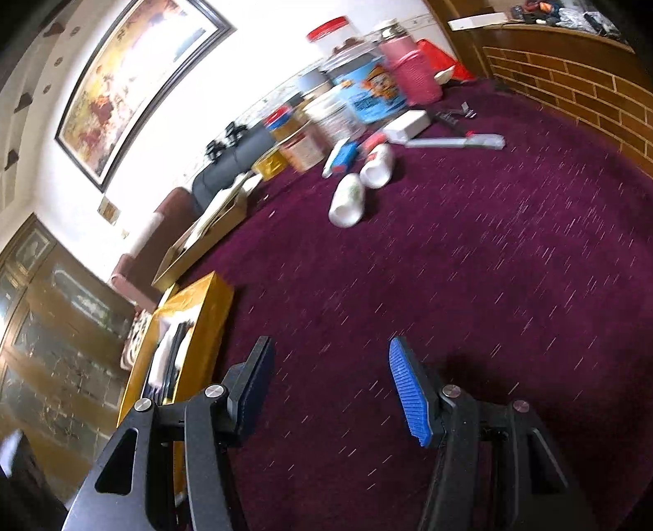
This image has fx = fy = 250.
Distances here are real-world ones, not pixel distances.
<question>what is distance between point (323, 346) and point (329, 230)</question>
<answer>14.5cm</answer>
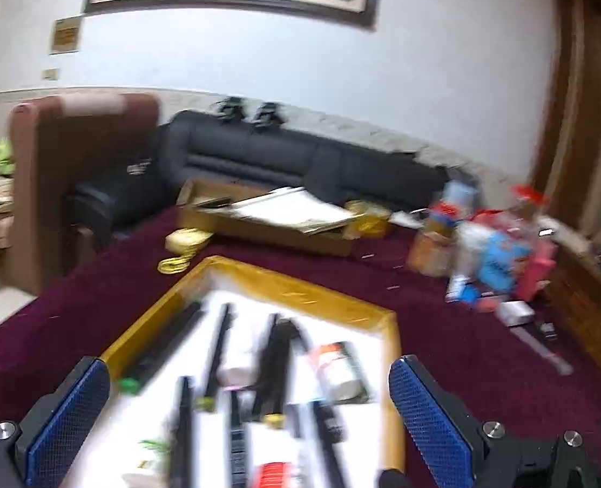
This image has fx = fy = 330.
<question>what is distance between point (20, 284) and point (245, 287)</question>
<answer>144.1cm</answer>
